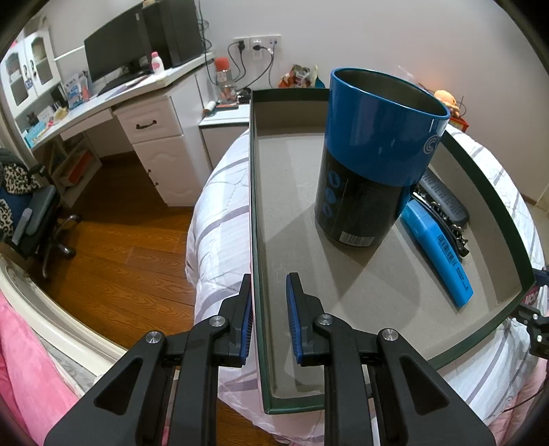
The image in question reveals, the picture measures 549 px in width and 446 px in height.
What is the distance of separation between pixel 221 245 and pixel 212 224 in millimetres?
24

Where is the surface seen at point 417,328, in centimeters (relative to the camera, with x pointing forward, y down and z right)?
(10.5, 7.0, 10.1)

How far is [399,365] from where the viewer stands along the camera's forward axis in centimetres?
4.8

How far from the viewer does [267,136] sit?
0.23 metres

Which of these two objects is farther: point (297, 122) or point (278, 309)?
point (297, 122)

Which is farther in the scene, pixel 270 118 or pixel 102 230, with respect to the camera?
pixel 102 230

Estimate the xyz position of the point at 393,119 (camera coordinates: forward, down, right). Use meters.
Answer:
(0.063, -0.040, 0.047)

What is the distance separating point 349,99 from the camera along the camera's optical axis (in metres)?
0.07

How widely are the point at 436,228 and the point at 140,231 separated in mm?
1202

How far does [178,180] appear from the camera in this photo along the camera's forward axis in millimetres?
917

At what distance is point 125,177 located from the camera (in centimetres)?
130.2

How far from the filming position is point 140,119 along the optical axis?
2.098 feet

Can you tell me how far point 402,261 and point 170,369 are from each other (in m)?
0.16

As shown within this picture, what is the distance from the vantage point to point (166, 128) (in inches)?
26.86

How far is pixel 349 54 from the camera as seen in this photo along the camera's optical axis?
731mm

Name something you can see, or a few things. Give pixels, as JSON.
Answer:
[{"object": "box", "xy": [256, 206]}]

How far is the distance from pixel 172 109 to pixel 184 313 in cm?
77.7

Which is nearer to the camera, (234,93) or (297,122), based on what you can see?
(297,122)
